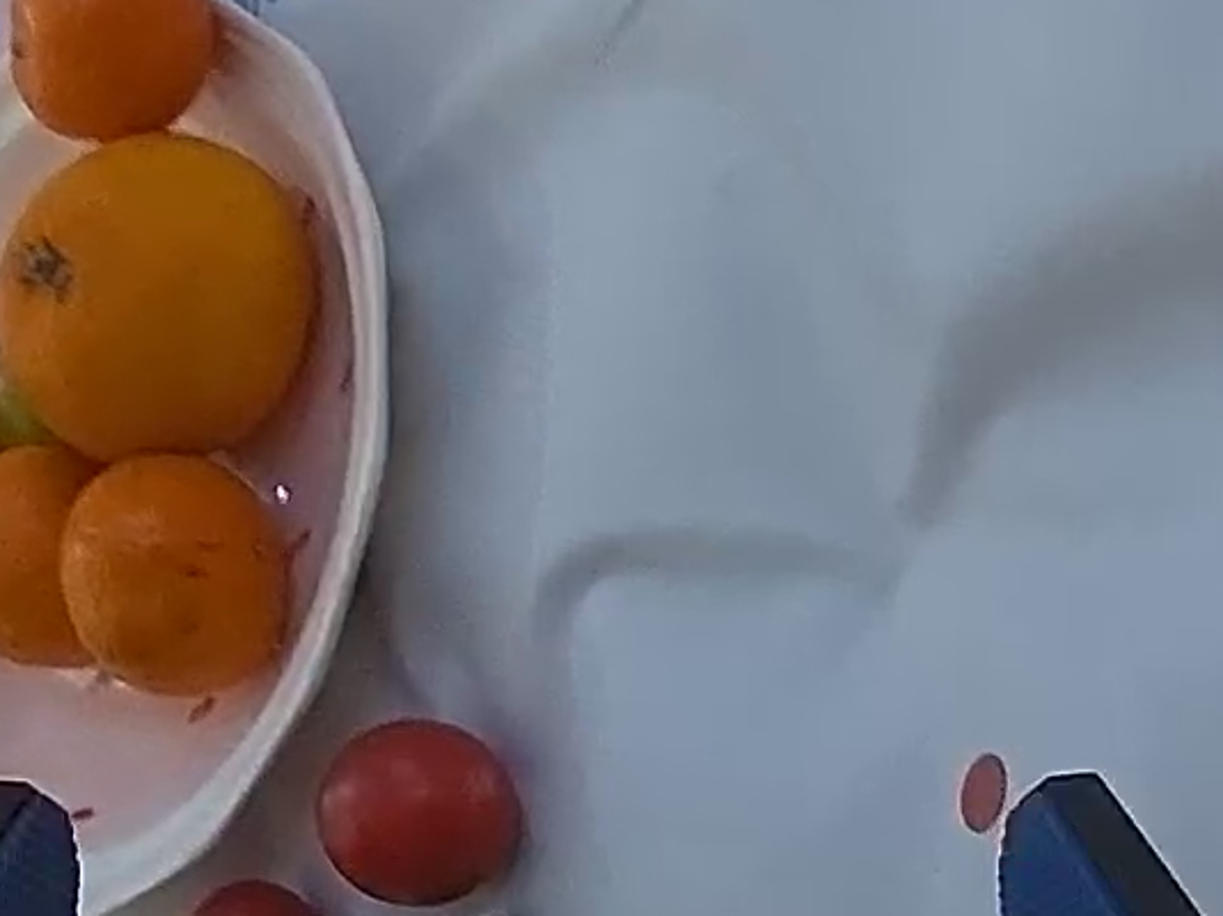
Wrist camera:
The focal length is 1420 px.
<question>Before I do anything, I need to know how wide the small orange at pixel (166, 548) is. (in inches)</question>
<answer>1.6in</answer>
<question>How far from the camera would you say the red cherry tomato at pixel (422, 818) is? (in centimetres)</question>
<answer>21.1cm</answer>
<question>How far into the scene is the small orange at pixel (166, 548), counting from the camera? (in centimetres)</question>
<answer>23.6cm</answer>
